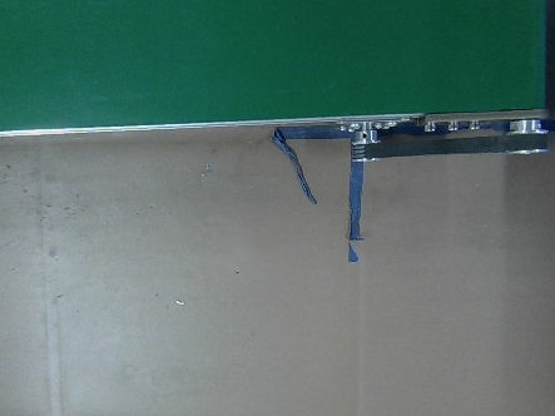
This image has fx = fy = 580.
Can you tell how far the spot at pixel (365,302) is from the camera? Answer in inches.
18.3 inches
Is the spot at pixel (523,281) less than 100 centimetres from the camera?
Yep
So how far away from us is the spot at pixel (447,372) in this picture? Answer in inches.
18.3 inches
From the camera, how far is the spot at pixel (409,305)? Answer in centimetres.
46.4 centimetres
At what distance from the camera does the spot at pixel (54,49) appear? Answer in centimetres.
38.9 centimetres
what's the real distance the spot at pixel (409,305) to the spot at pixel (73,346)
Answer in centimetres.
27.4 centimetres
